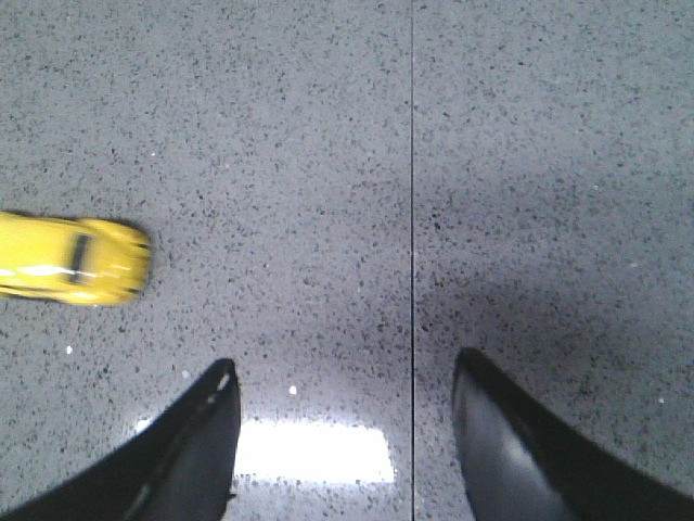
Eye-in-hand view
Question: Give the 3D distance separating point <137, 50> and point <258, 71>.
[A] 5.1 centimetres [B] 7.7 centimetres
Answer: [B]

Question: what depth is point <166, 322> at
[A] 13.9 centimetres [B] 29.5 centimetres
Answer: [B]

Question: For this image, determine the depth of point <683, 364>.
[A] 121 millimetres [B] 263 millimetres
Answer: [B]

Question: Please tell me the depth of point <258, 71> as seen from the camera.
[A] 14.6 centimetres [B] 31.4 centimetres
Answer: [B]

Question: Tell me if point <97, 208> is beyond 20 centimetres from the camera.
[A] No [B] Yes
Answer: [B]

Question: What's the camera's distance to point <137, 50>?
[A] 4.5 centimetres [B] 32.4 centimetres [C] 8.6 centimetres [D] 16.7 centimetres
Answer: [B]

